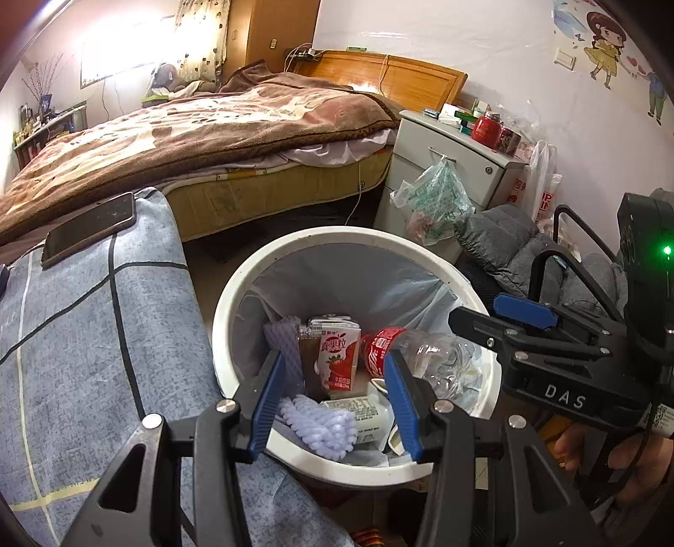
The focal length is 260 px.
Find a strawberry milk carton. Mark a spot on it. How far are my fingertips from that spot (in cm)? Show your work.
Where the fingertips would meet: pixel (333, 357), depth ≈ 13.1 cm
Strawberry milk carton: pixel (340, 338), depth ≈ 25.1 cm
Ahead = object depth − fingertip depth = 25.1 − 13.1 = 12.0 cm
Right of the fingertips ≈ 0.7 cm
Down from the fingertips ≈ 1.3 cm
Total distance = √(ahead² + right² + down²) = √(12.0² + 0.7² + 1.3²) = 12.1 cm
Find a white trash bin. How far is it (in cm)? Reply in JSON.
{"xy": [380, 278], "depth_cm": 29.4}
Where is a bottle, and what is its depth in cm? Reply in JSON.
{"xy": [441, 359], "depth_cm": 19.0}
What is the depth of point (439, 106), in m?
0.863
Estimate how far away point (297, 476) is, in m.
0.134
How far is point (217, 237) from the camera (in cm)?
83.3
